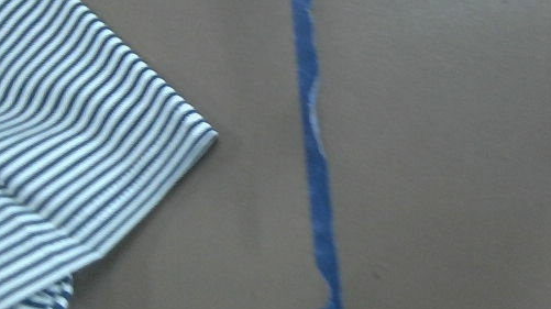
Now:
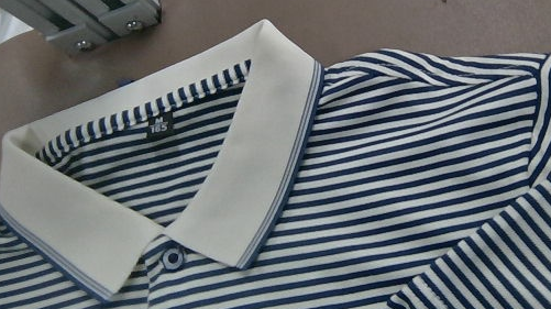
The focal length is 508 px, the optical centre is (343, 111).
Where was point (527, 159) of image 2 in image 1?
out of view
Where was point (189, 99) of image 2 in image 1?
out of view
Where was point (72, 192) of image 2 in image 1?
out of view
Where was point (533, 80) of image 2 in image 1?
out of view
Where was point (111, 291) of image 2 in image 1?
out of view
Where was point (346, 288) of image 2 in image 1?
out of view
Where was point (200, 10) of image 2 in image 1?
out of view
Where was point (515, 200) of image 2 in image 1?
out of view
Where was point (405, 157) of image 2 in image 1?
out of view
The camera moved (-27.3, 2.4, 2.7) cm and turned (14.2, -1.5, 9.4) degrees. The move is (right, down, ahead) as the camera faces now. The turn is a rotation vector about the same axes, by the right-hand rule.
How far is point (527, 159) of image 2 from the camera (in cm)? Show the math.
Match in image 1: out of view, so can't triangulate
Depth by eye ≈ 23.0 cm
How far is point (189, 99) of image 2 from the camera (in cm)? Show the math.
Match in image 1: out of view, so can't triangulate
Depth by eye ≈ 27.9 cm
